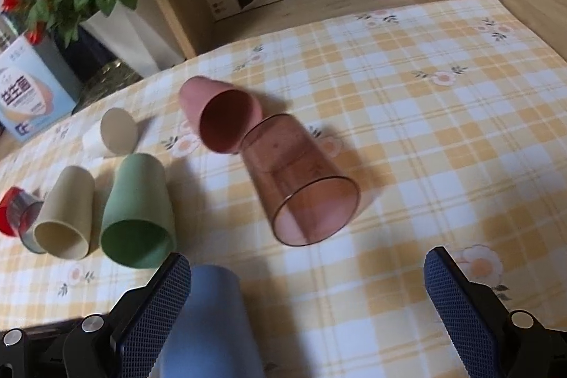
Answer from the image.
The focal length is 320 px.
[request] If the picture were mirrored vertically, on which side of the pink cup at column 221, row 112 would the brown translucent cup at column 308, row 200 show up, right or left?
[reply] right
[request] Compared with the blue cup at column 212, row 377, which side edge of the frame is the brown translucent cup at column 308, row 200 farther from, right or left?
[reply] left
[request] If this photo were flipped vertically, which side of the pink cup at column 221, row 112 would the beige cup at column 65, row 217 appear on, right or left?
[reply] left
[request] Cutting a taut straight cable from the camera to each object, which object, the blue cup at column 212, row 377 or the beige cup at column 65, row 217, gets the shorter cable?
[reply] the blue cup
